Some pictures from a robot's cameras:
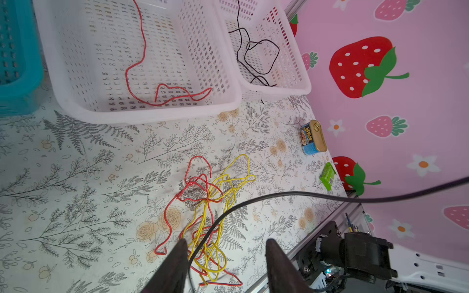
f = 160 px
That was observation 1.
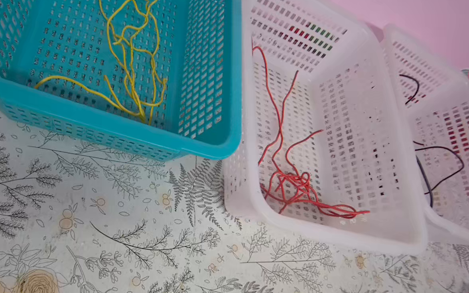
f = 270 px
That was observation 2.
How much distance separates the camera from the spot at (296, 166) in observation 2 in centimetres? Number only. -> 46.1
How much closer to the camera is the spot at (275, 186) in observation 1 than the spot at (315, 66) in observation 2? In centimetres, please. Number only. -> 11.7
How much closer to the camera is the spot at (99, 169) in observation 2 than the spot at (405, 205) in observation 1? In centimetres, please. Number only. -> 24.8
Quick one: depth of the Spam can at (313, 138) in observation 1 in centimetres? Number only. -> 51.1
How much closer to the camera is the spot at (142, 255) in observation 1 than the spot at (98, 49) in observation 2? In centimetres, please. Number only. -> 7.6
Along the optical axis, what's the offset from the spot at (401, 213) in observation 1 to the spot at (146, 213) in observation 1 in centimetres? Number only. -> -25.8
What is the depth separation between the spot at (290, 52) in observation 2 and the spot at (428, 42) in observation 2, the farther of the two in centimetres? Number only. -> 17.0
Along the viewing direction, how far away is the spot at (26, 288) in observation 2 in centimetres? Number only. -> 19.5
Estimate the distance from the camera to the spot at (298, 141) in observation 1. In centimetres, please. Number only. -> 54.3
